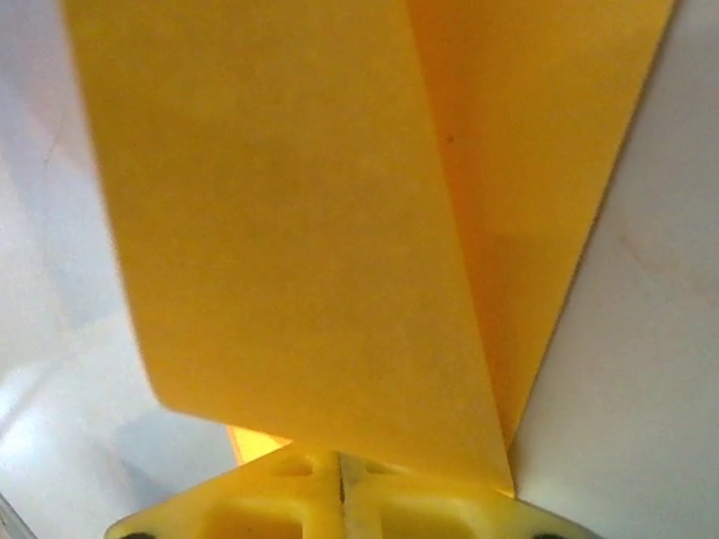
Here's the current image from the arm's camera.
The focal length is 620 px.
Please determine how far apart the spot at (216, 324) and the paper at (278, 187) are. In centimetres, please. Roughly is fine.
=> Approximately 2 cm.
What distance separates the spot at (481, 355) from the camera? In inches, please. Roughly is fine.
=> It's 3 in away.
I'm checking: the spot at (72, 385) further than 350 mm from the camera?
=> no
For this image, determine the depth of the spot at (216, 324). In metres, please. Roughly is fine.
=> 0.07 m from the camera.
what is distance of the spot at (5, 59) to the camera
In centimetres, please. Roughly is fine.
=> Around 14 cm.
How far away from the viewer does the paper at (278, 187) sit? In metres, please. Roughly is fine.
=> Approximately 0.07 m.
